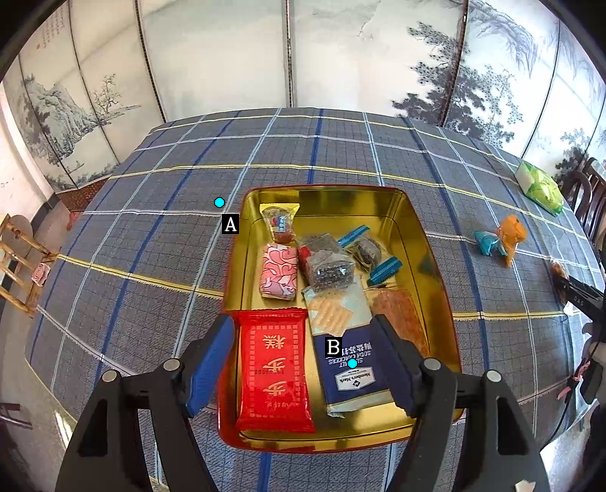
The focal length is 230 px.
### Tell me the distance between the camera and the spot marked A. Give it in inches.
11.8 in

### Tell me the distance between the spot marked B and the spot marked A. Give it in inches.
10.1 in

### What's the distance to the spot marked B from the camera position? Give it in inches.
6.6 in

